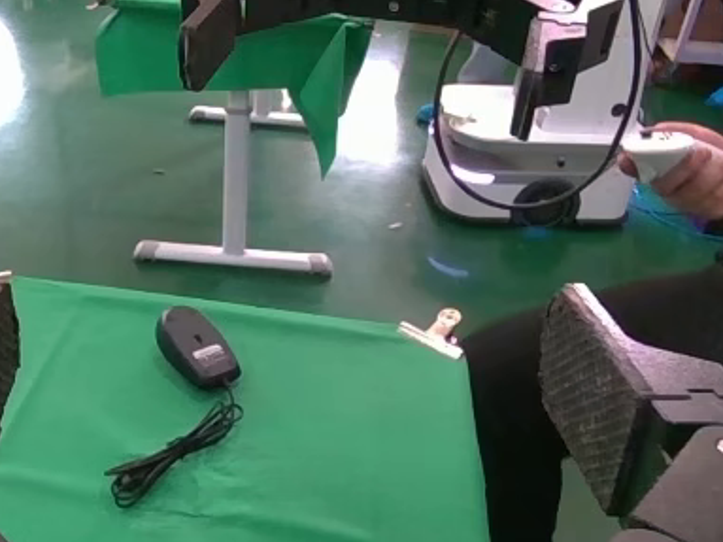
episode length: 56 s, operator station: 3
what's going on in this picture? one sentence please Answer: a black wired mouse lies on a cloth-covered table between dark gripper fingers, with a seated person holding a white device and a white machine on the floor behind.
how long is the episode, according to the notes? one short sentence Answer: the episode is 56 s long.
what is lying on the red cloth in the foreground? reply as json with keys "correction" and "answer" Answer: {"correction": "the cloth is green, not red", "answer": "a black mouse with a bundled cable"}
Please identify which of point [722, 482] and point [650, 244] is nearest the camera. Answer: Point [722, 482].
Distance of the black mouse at [197, 344] from the lens (cm)? Answer: 85 centimeters.
Which is the more faraway one, point [74, 486] or point [46, 169]? Answer: Point [46, 169].
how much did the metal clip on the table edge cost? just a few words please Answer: can't tell from a photo
Is point [295, 220] more distant from the camera than 600 centimeters? Reply YES or NO. Answer: NO.
